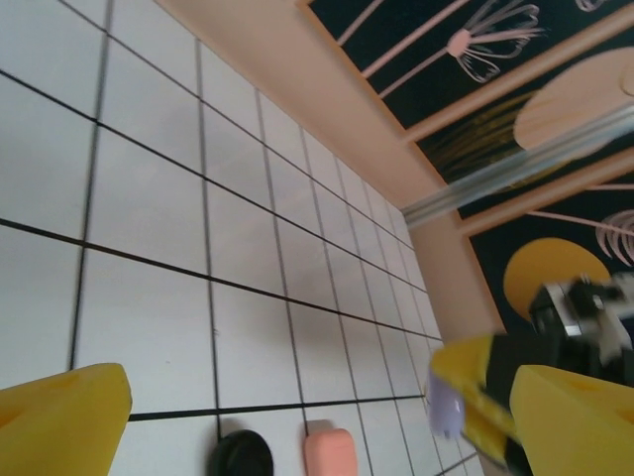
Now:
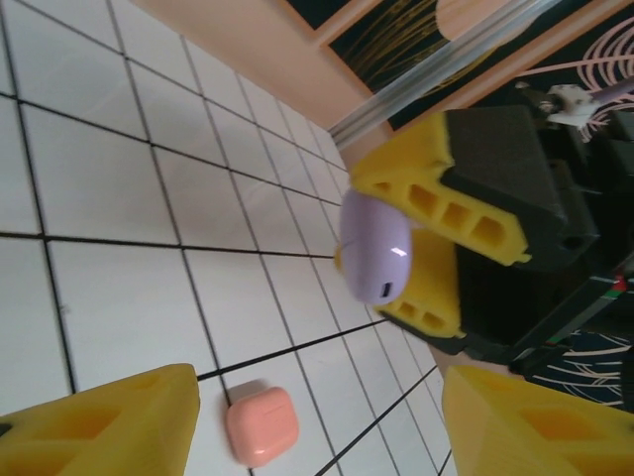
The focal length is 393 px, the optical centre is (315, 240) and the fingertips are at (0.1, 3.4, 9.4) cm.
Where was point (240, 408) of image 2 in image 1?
[316, 438]
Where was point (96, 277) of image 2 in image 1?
[235, 312]
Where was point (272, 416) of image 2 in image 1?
[340, 452]
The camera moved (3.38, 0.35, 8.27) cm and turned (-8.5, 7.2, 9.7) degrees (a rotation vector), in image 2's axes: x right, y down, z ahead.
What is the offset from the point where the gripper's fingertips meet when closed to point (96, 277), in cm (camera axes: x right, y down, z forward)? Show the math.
In image 1: (235, 312)
Lens distortion: small
Corrected for the turn = (235, 312) rotated by (8.5, -7.2, -9.7) degrees = (193, 271)
Shift in x = 193 - 96 = 97 px
Pixels from centre = 193 - 315 = -122 px
Depth = (focal length * move right - pixels from centre * move ahead) / shift = (393 * 3.38 - (-122) * 8.27) / 97 = (1328.34 - (-1008.94)) / 97 = 2337.28 / 97 = 24.1 cm
Right of the camera = (x - centre x) * depth / focal length = (96 - 315) * 24.1 / 393 = -13.4 cm
Down from the camera = (y - centre y) * depth / focal length = (277 - 240) * 24.1 / 393 = 2.3 cm
Offset = (right, down, depth) - fingertips = (-13.4, 2.3, 24.1) - (0.1, 3.4, 9.4) = (-13.5, -1.1, 14.7) cm
Between the fingers? no
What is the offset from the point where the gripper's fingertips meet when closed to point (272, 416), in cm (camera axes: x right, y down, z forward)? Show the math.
In image 1: (340, 452)
Lens distortion: small
Corrected for the turn = (340, 452) rotated by (8.5, -7.2, -9.7) degrees = (319, 379)
Shift in x = 319 - 272 = 47 px
Pixels from centre = 319 - 315 = 4 px
Depth = (focal length * move right - pixels from centre * move ahead) / shift = (393 * 3.38 - 4 * 8.27) / 47 = (1328.34 - 33.08) / 47 = 1295.26 / 47 = 27.6 cm
Right of the camera = (x - centre x) * depth / focal length = (272 - 315) * 27.6 / 393 = -3.0 cm
Down from the camera = (y - centre y) * depth / focal length = (416 - 240) * 27.6 / 393 = 12.4 cm
Offset = (right, down, depth) - fingertips = (-3.0, 12.4, 27.6) - (0.1, 3.4, 9.4) = (-3.1, 9.0, 18.2) cm
Between the fingers? no
